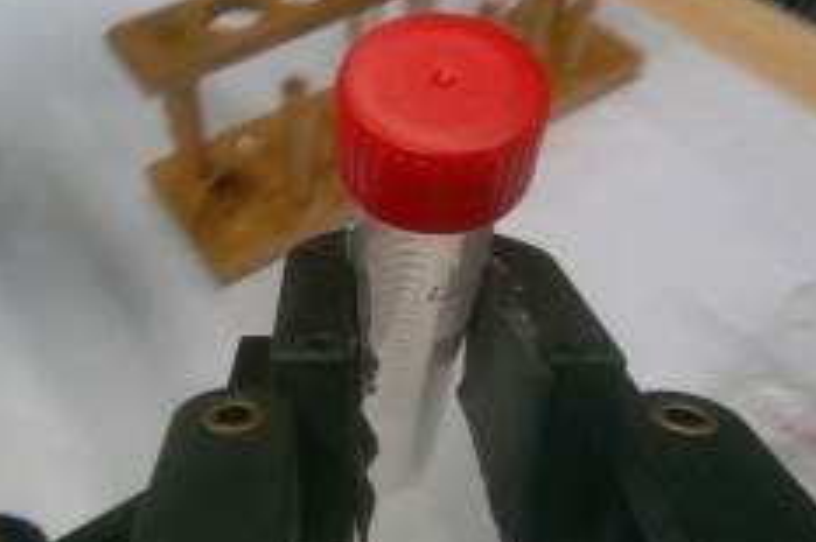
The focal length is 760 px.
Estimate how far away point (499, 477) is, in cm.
8.6
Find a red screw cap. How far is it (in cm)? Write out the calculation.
Pixel: (439, 92)
Endpoints: (443, 15), (443, 232)
Apparent size = 232 - 15 = 217 px
True size ≈ 1.8 cm
Depth = focal length × true size / apparent size = 760 × 1.8 / 217 = 6.3 cm
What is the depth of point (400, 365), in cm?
9.2
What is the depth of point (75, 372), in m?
0.28
